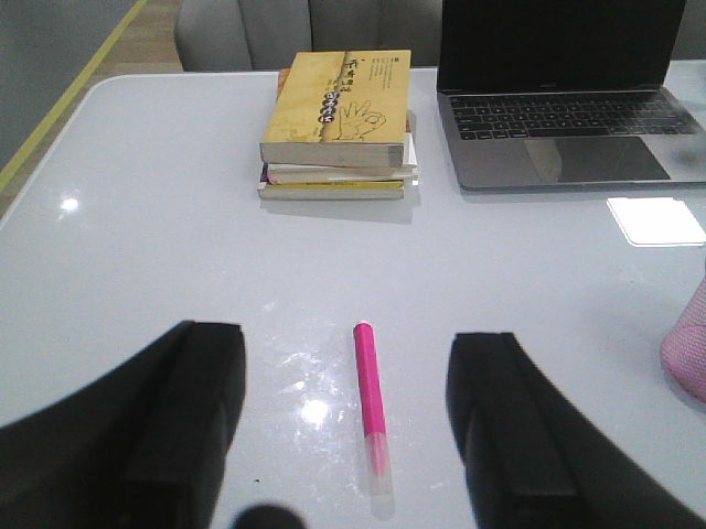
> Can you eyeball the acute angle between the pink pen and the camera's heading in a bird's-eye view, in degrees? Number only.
4
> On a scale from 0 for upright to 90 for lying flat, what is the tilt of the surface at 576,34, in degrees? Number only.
8
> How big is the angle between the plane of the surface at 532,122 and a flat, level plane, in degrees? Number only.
0
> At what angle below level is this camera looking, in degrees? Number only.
46
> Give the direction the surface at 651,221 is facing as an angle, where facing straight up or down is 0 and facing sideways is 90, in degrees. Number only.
0
